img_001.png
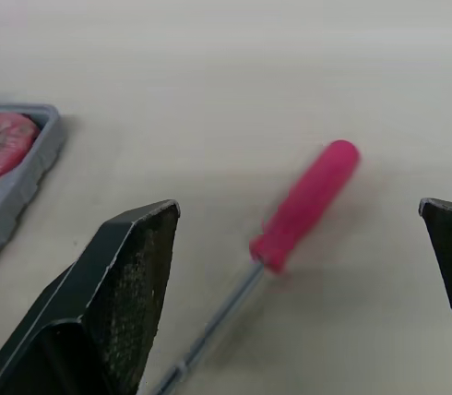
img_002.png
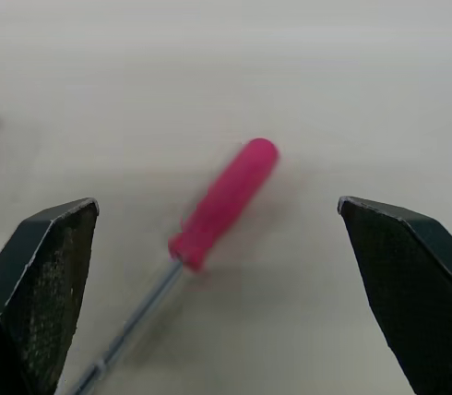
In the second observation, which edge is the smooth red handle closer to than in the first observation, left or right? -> left
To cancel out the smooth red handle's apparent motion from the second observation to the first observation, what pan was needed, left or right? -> right
